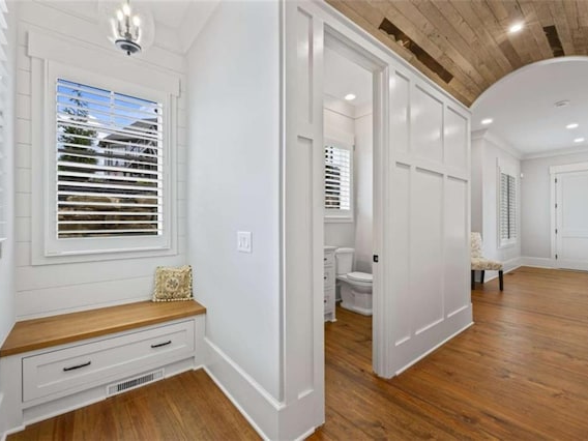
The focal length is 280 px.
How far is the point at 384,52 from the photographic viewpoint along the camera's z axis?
218 centimetres

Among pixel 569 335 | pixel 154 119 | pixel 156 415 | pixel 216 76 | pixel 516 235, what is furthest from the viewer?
pixel 516 235

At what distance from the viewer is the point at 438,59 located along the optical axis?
2493 mm

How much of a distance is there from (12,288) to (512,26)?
14.1 feet

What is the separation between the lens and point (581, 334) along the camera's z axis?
3.10 metres

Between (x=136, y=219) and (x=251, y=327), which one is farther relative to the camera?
(x=136, y=219)

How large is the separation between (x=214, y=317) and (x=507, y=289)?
5352 millimetres

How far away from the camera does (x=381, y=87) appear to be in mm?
2227

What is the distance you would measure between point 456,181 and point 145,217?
320 cm

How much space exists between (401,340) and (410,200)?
1178 millimetres

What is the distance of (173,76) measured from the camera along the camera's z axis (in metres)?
2.67

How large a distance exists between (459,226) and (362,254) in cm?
142

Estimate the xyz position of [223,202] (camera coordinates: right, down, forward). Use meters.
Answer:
(-0.53, -0.14, 2.08)

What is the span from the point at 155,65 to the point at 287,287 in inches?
95.9

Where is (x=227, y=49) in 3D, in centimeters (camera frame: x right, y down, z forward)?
(-49, -124, 201)

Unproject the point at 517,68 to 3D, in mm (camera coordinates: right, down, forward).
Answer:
(2331, -1586, 2960)

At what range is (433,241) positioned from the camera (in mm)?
2712

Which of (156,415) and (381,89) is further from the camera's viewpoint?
(381,89)

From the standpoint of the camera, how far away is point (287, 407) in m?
1.53

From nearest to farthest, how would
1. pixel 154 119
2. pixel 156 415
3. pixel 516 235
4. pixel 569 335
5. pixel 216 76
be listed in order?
1. pixel 156 415
2. pixel 216 76
3. pixel 154 119
4. pixel 569 335
5. pixel 516 235

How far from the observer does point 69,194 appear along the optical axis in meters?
2.18

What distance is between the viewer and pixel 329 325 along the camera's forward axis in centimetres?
325

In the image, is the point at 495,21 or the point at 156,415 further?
the point at 495,21
